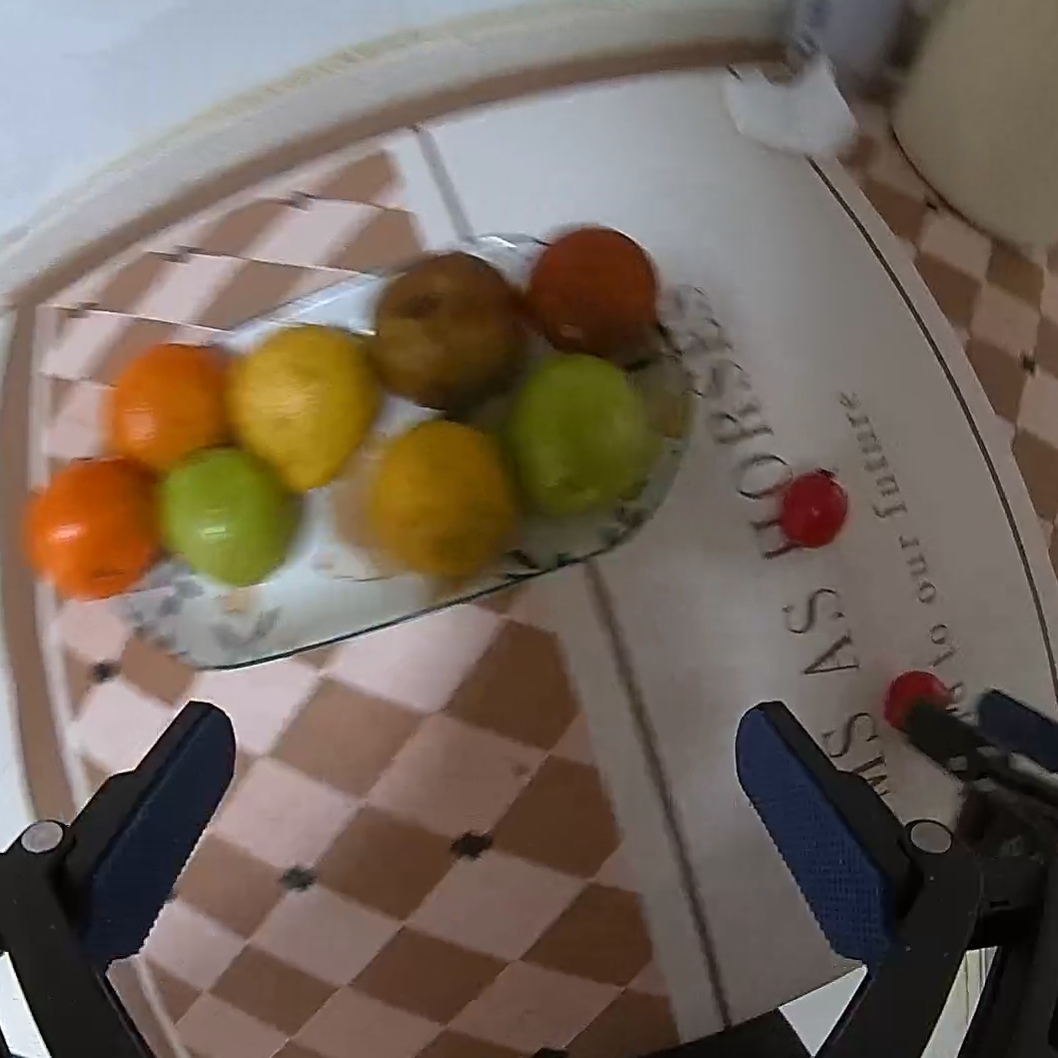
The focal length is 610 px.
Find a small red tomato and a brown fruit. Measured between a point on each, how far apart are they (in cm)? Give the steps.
Small red tomato: pixel (814, 512), depth ≈ 22.7 cm
Brown fruit: pixel (452, 336), depth ≈ 21.9 cm
Gap in the image plane ≈ 16.1 cm
Depth gap = 22.7 − 21.9 = 0.8 cm
Distance = √(gap in the image plane² + depth gap²) = √(16.1² + 0.8²) = 16.1 cm
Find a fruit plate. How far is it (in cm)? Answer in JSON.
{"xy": [329, 590], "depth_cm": 25.7}
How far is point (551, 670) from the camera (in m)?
0.25
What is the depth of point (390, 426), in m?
0.27
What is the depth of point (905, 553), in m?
0.24
